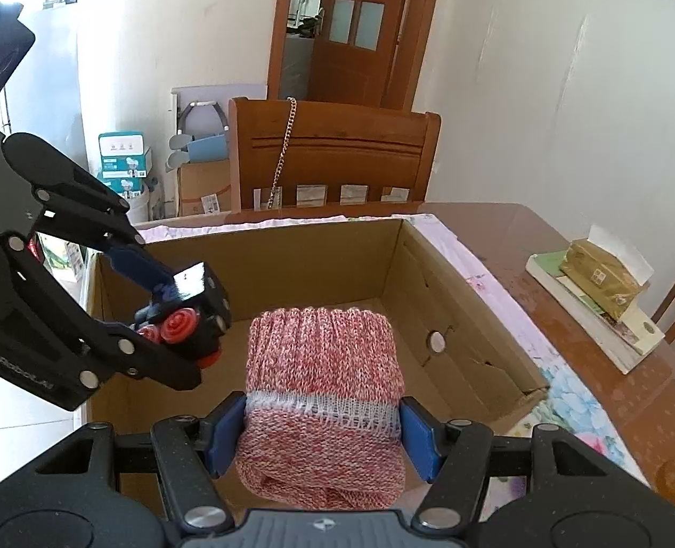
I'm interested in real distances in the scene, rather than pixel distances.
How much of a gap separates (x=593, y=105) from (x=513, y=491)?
55.66 inches

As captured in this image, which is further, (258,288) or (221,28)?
(221,28)

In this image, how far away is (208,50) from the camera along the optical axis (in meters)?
1.465

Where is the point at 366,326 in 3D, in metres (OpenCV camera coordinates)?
(0.012, 0.021, 0.160)

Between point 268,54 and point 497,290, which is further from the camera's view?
point 268,54

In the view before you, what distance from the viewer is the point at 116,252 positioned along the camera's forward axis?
0.611 ft

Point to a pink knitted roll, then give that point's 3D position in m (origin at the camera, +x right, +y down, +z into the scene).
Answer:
(323, 372), at (-0.005, 0.036, 0.141)

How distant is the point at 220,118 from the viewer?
1.594 meters

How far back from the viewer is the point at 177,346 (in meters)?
0.174

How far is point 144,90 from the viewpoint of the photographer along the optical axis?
143.7 cm

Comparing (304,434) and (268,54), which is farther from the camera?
(268,54)

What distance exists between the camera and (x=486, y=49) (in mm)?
1544

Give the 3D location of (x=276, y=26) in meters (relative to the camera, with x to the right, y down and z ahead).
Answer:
(-0.259, -1.127, 1.526)

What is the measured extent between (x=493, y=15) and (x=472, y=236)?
148.9 centimetres

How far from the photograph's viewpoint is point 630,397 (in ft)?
1.296

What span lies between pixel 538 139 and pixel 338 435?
1.640 m

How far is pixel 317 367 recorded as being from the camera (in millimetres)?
143

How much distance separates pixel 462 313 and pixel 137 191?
1.535 metres

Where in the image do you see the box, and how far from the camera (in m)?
[471, 318], 0.319 m
